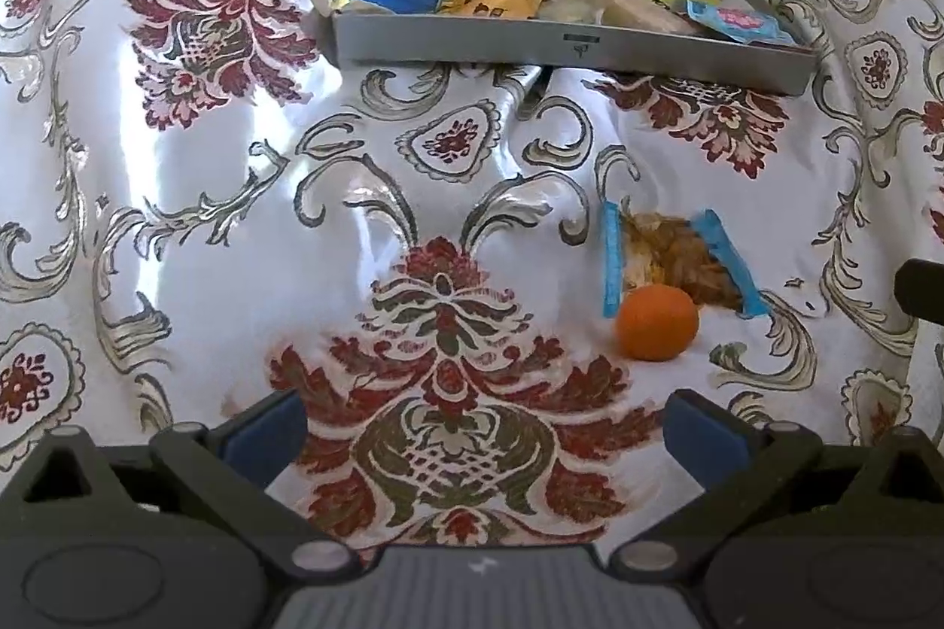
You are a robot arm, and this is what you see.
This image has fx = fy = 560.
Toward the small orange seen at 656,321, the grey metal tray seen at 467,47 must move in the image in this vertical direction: down.
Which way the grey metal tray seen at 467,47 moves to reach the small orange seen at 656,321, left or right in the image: right.
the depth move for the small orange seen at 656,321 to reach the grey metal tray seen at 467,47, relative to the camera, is farther
